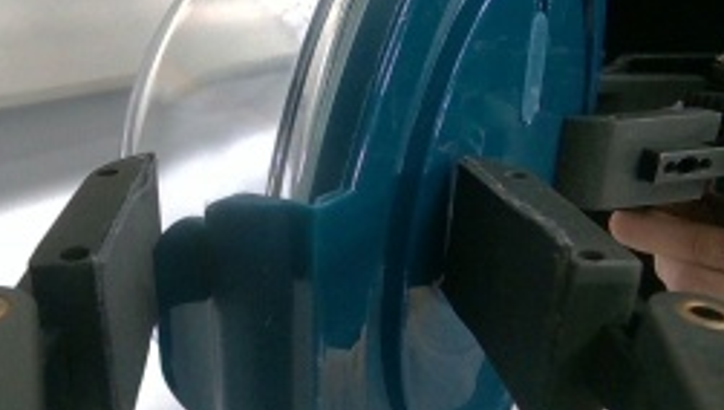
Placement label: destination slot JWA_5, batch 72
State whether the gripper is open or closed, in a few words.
Open, with jaws apart

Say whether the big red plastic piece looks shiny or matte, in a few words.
Shiny, but it's blue, not red.

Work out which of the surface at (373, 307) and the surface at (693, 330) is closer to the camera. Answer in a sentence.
The surface at (693, 330) is closer.

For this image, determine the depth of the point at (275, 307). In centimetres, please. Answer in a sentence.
The camera is 9.0 centimeters from the point at (275, 307).

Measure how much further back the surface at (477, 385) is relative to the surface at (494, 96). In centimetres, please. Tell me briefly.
Roughly 3.0 centimeters.

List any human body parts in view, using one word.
Fingers

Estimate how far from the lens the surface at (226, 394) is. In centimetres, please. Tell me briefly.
Approximately 9.7 centimeters.

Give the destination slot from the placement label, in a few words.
JWA_5

